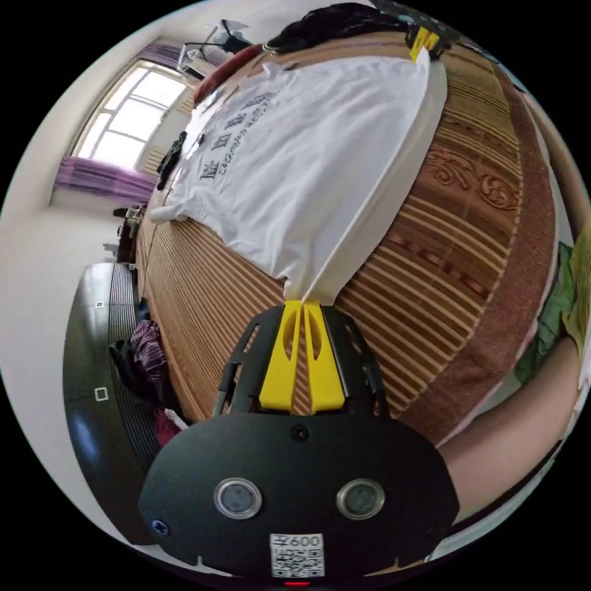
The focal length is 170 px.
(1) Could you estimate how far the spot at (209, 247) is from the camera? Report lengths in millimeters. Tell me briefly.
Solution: The spot at (209, 247) has a depth from the camera of 331 millimeters.
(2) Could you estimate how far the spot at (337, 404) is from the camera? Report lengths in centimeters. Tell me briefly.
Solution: The distance between the lens and the spot at (337, 404) is 6.3 centimeters.
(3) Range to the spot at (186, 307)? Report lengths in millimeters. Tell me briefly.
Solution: The spot at (186, 307) has a depth from the camera of 388 millimeters.
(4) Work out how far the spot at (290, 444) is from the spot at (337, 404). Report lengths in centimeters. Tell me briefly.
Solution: From the spot at (290, 444) to the spot at (337, 404) it is 2.7 centimeters.
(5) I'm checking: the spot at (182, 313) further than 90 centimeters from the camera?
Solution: No.
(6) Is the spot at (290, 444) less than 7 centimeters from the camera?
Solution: Yes.
